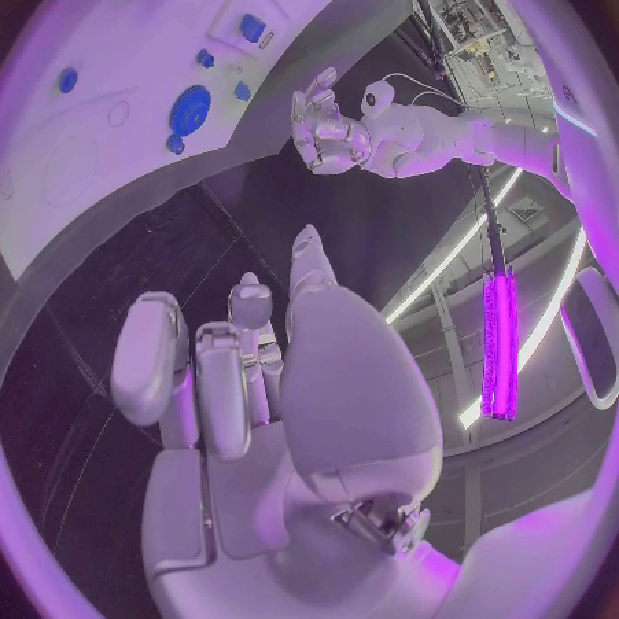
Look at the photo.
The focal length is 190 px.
Prompt: Measured from the camera, is the point at (x=415, y=183) farther than the point at (x=467, y=352)? Return a boolean.
Response: false

Prompt: What's the z-distance of the point at (x=446, y=214) from the camera (m)?
Response: 1.077

Prompt: Seen from the camera, which is farther off, the point at (x=336, y=184) or the point at (x=261, y=131)?
Response: point at (x=336, y=184)

